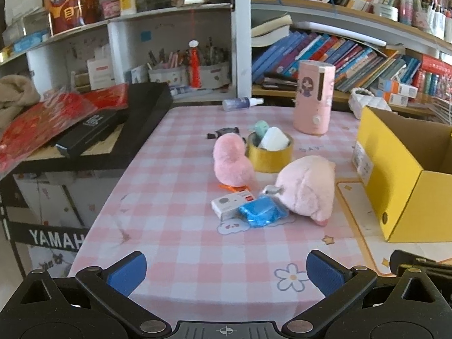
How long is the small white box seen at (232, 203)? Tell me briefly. Approximately 5.9 cm.
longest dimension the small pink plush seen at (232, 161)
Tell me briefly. around 7.8 cm
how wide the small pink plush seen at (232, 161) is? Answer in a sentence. That'd be about 5.2 cm.
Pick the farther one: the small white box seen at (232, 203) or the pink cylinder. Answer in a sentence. The pink cylinder is further.
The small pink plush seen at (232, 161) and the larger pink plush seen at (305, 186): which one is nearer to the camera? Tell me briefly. The larger pink plush.
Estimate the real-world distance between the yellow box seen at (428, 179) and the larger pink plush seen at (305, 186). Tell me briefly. Around 15.2 cm.
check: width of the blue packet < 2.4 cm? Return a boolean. false
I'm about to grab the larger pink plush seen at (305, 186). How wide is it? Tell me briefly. Best guess: 7.5 cm.
